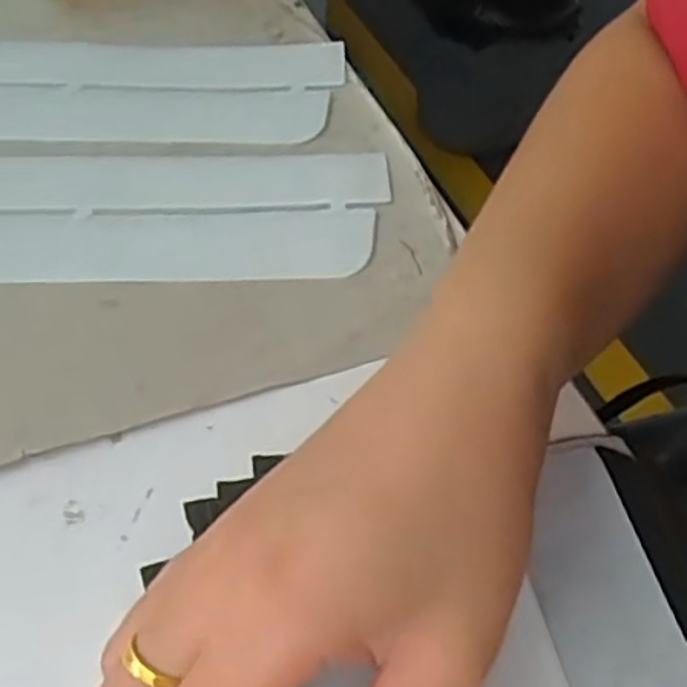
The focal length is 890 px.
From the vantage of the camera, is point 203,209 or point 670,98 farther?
point 203,209

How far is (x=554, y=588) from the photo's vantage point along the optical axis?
0.781ft

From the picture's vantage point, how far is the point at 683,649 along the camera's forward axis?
0.227 meters

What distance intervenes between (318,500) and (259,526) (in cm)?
1.3

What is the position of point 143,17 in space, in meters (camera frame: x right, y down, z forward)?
(-0.096, -0.156, 0.440)

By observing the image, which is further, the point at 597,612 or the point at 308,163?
the point at 308,163

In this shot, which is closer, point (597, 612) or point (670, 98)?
point (597, 612)

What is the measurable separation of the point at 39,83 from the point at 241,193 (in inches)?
4.55

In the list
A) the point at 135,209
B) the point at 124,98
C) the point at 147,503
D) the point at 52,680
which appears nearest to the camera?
the point at 52,680

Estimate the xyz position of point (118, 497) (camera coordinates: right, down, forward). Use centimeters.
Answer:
(-6.6, 4.5, 26.3)

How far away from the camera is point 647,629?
9.09 inches

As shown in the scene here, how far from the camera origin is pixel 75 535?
0.256m

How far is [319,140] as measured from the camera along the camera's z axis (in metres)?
0.376

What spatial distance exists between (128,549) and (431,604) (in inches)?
4.18

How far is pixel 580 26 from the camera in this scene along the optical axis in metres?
1.621

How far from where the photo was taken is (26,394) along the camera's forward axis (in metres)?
0.284

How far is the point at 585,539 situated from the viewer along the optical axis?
24.8 centimetres

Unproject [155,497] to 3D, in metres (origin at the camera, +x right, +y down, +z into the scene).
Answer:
(-0.055, 0.046, 0.264)

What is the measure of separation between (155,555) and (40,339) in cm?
9.0

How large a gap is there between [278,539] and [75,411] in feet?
0.401

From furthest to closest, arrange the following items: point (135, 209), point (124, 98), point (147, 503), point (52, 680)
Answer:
point (124, 98)
point (135, 209)
point (147, 503)
point (52, 680)

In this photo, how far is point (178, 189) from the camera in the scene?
1.161ft

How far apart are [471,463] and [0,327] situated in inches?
7.26
